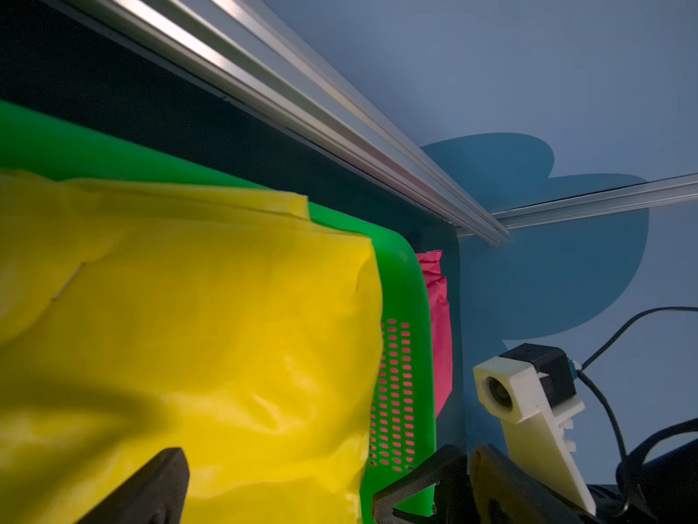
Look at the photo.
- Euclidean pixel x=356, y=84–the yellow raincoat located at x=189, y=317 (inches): 8.9
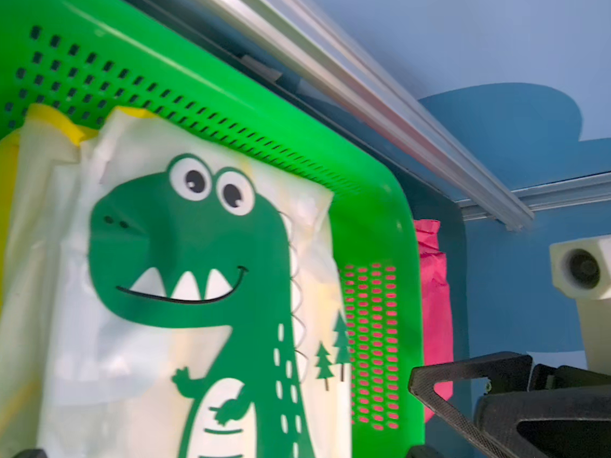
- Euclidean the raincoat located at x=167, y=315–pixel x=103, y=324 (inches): 1.2
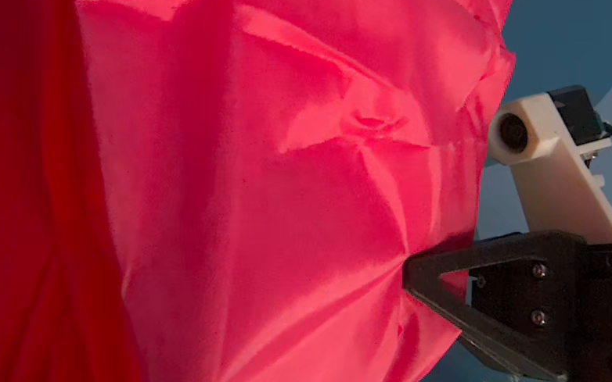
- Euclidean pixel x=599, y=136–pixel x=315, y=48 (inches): 8.7
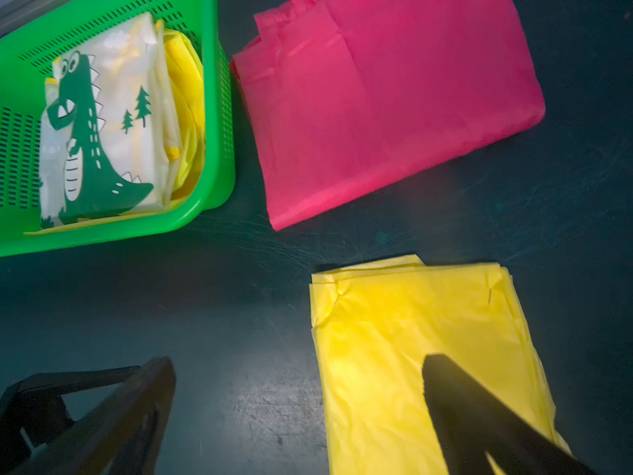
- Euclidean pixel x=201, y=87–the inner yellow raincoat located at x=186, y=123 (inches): 1.8
